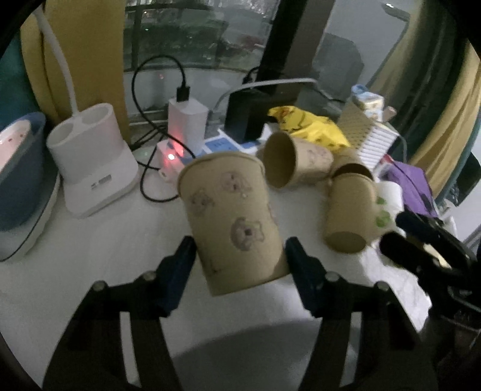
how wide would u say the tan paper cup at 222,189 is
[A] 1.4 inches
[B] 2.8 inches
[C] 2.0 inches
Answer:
C
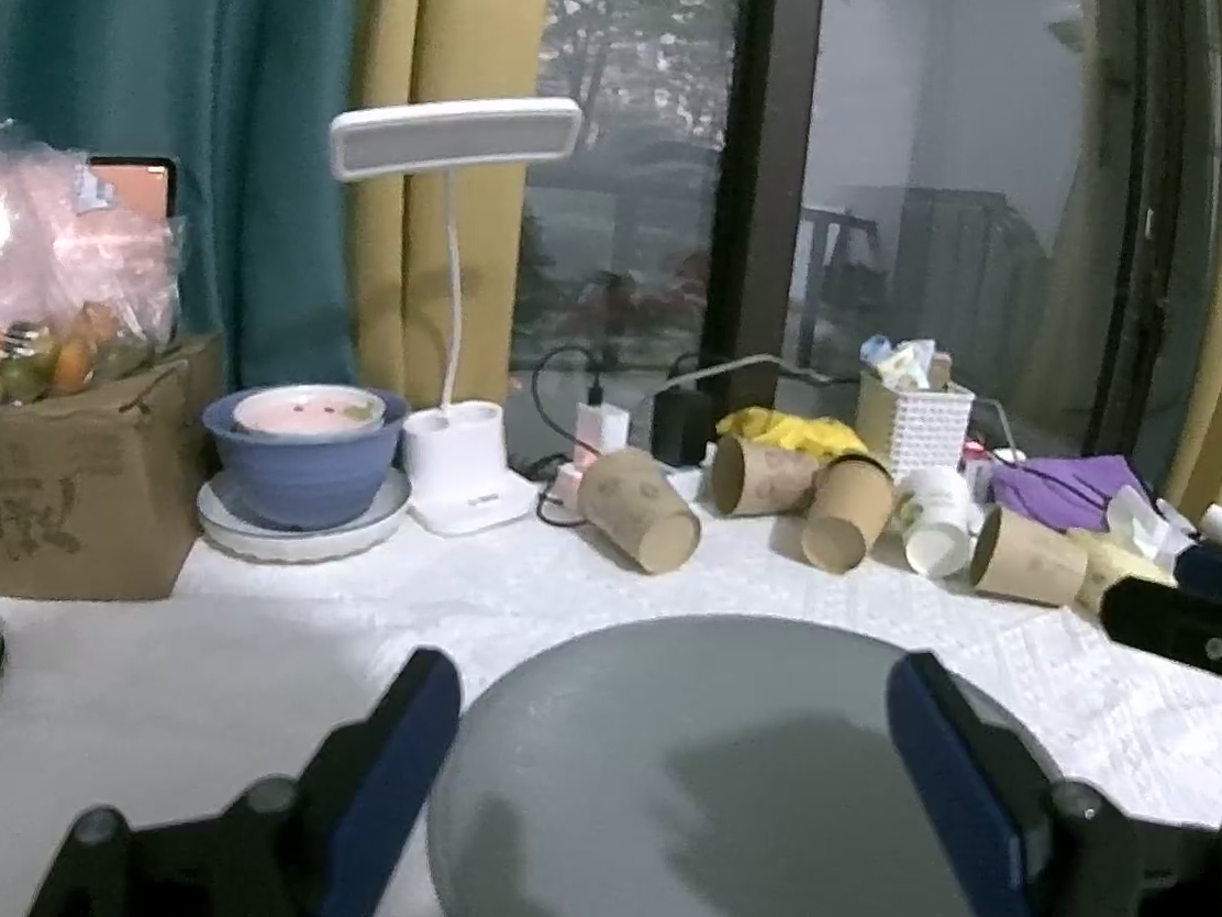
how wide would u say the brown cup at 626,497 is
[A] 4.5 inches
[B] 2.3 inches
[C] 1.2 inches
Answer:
B
